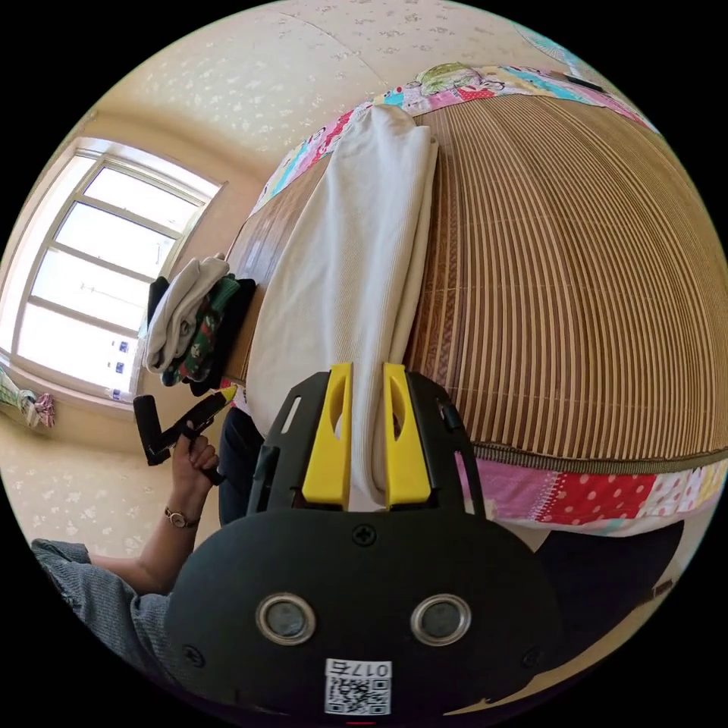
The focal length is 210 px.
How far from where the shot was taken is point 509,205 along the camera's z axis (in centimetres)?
18.4

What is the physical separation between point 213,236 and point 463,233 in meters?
1.973

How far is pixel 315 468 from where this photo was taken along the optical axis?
0.218 feet

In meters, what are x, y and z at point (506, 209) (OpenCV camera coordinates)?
(0.181, -0.206, 0.187)

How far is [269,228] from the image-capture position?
2.217ft

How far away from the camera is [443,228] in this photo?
0.238m

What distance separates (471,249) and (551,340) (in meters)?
0.140

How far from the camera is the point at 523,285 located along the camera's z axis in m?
0.168

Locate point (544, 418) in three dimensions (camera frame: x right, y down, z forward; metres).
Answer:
(0.148, 0.039, 0.136)

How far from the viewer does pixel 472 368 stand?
184 mm

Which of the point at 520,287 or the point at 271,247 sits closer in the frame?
the point at 520,287

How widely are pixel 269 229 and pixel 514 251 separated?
84.3 cm

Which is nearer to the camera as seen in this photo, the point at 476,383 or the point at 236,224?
the point at 476,383

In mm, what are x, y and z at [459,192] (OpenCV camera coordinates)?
(140, -265, 232)

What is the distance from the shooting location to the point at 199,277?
0.435 m

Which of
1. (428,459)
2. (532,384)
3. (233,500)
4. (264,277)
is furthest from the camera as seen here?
(264,277)

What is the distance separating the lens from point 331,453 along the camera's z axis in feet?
0.234

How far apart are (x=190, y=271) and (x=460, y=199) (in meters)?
0.624

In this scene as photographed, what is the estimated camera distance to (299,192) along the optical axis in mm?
604

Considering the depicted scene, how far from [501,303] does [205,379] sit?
735 millimetres

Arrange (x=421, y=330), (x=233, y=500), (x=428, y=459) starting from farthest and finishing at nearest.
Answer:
(x=233, y=500) > (x=421, y=330) > (x=428, y=459)

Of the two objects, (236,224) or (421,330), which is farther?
(236,224)

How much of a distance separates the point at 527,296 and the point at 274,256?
2.062 ft
